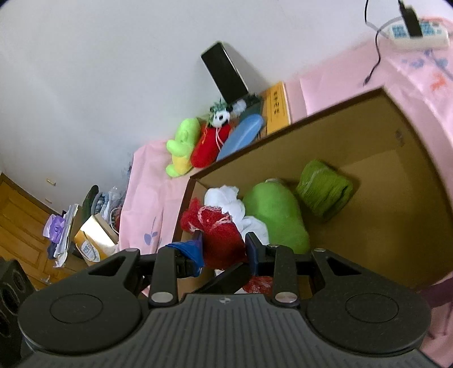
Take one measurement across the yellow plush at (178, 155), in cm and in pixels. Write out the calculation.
Real size ≈ 16.7 cm
Endpoints: (173, 177), (188, 118)
Size in the image = √((188 − 173)² + (177 − 118)²) = 61 px
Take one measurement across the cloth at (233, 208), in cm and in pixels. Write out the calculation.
Real size ≈ 8.4 cm
Endpoints: (212, 188), (268, 240)
Size in the image = √((268 − 212)² + (240 − 188)²) = 76 px
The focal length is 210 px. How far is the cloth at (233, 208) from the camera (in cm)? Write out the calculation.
Distance from the camera = focal length × real size / size in the image = 210 × 8.4 / 76 = 23.2 cm
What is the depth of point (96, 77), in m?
0.49
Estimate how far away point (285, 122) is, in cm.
38.4
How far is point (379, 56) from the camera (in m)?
0.29
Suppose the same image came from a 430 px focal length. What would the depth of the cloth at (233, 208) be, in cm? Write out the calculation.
Distance from the camera = focal length × real size / size in the image = 430 × 8.4 / 76 = 47.5 cm
